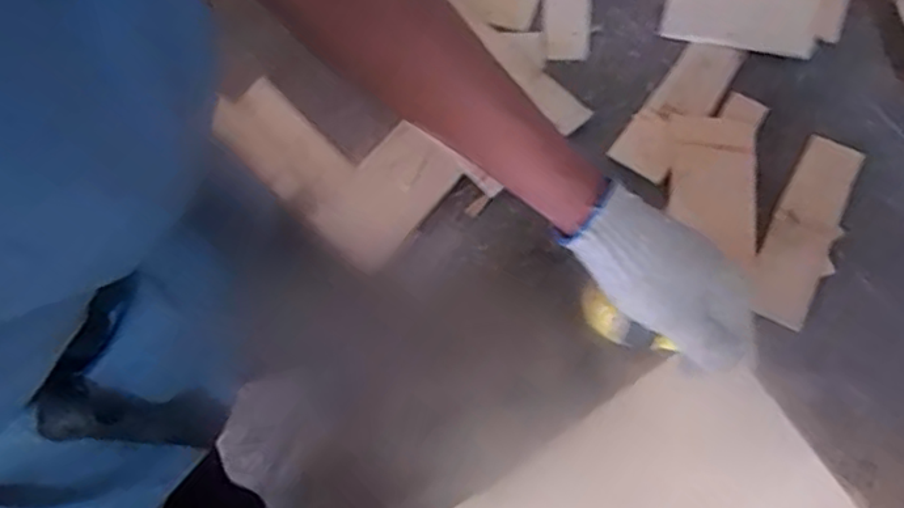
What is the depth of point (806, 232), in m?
1.530
